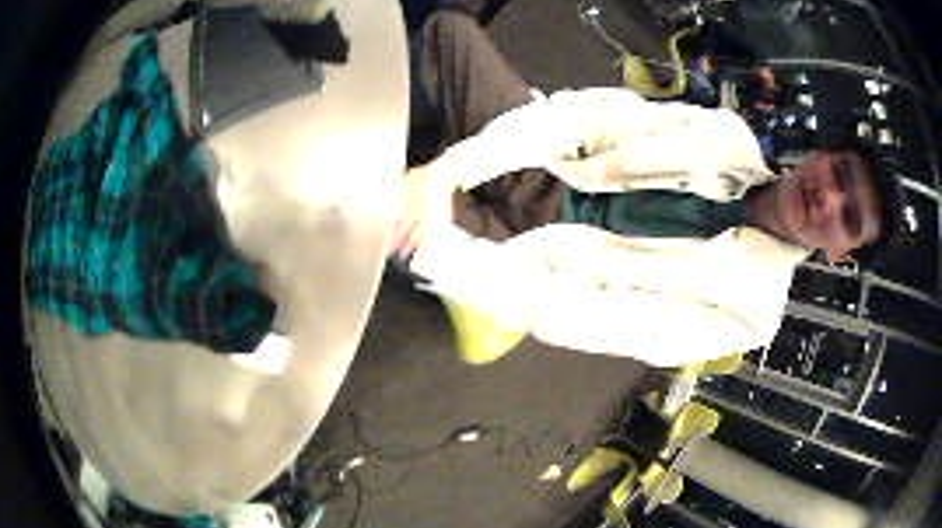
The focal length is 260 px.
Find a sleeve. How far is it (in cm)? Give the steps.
Pixel: (551, 284)
Endpoints: (571, 349), (616, 242)
Span in pixels = √((616 − 571)² + (349 − 242)²) = 116 px
Actual span ≈ 18.3 cm
Distance from the camera = focal length × actual span / span in pixels = 260 × 18.3 / 116 = 41.0 cm
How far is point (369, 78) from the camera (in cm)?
19.8
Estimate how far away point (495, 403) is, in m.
1.345
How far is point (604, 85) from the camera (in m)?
1.339
